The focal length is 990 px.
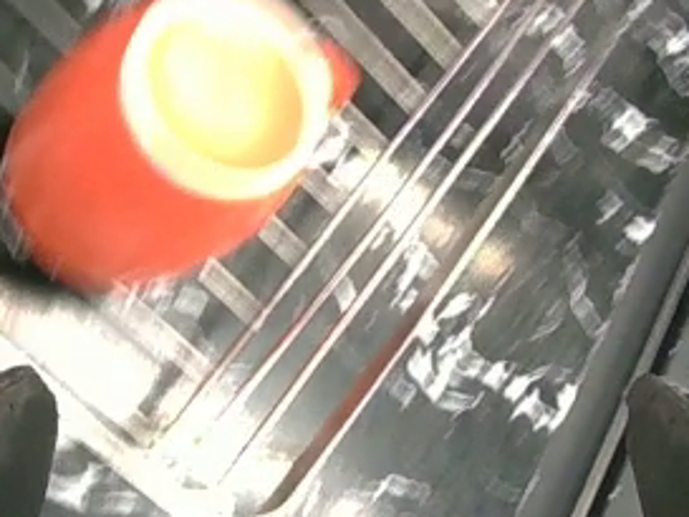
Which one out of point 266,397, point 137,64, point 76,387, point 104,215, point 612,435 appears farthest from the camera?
point 612,435

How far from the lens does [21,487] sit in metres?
0.134

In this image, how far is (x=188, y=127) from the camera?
0.259 metres

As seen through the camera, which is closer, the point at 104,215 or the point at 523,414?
the point at 104,215

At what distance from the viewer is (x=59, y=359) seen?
0.362 metres

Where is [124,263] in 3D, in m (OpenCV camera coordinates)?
(-0.068, 0.002, 0.306)

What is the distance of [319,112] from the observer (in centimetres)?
27.9

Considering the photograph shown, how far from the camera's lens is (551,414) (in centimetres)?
46.3

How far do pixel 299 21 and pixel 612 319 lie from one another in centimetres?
21.2

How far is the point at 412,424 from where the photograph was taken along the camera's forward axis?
0.427 m

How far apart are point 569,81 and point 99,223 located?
0.952ft

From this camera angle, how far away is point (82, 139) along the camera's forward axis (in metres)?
0.273

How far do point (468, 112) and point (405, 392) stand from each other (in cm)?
13.6

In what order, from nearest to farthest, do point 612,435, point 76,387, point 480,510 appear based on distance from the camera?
1. point 76,387
2. point 480,510
3. point 612,435

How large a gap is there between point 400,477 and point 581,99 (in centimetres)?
21.5

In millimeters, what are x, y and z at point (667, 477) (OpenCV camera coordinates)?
(44, 30, 134)

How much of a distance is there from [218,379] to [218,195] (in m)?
0.144

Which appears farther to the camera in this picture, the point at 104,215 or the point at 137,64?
the point at 104,215

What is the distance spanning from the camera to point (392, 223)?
43.7 cm

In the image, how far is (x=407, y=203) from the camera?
1.450 ft

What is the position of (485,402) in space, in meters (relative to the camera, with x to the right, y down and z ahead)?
(0.064, 0.065, 0.446)

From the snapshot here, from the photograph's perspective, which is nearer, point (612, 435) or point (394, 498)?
point (394, 498)

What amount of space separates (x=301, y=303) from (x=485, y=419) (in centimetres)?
10.4
